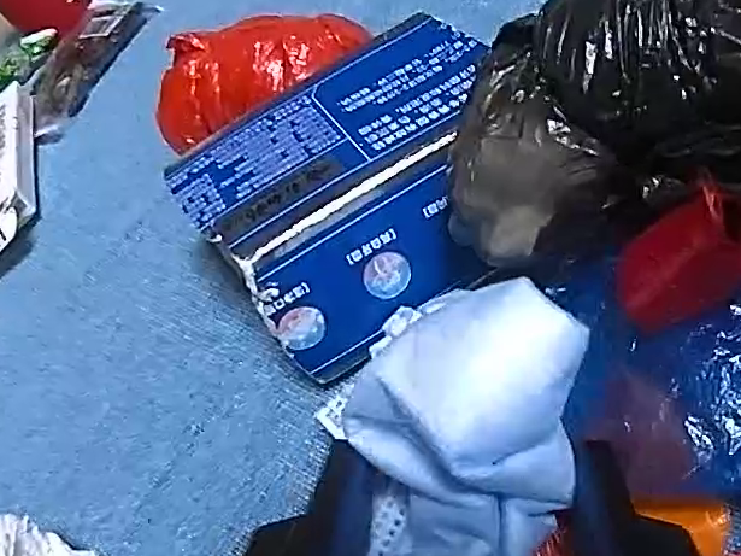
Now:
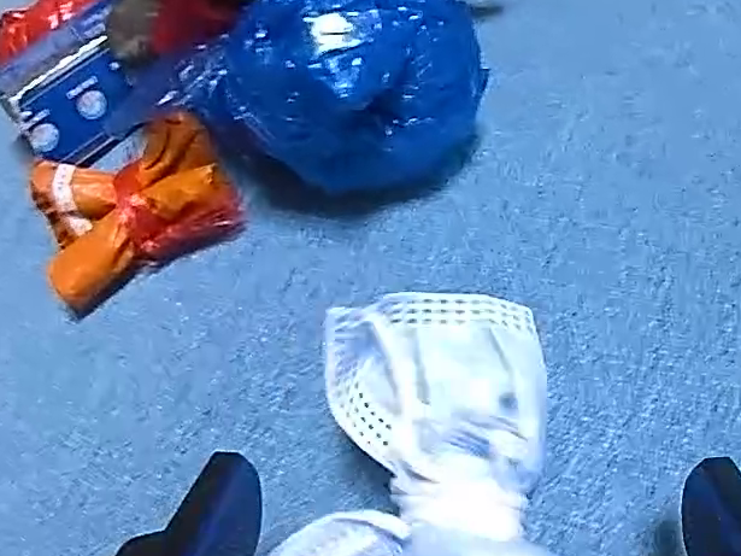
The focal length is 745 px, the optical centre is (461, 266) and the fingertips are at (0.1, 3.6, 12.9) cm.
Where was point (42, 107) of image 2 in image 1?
[300, 280]
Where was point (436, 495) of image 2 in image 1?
out of view
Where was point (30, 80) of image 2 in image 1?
[276, 225]
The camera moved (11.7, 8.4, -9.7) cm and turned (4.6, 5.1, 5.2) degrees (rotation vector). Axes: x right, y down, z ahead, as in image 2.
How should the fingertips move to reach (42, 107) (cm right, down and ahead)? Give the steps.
Same point in image 1: (300, 280)
Lens distortion: too large to triangulate
Depth ≈ 25.9 cm
Right of the camera ≈ -16.8 cm
Down from the camera ≈ -6.3 cm
From the fingertips = (right, down, depth) - fingertips = (-16.8, -6.3, 25.9) - (0.1, 3.6, 12.9) = (-16.9, -9.9, 13.0) cm
If I closed now, would that point be between the fingertips? no
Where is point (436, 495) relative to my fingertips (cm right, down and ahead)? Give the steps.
Same point in image 1: out of view, so can't triangulate
Depth ≈ 12.9 cm
Right of the camera ≈ -0.5 cm
Down from the camera ≈ 4.1 cm
From the fingertips = (right, down, depth) - fingertips = (-0.5, 4.1, 12.9) - (0.1, 3.6, 12.9) = (-0.6, 0.5, 0.0) cm
If I closed now, would that point be between the fingertips? yes
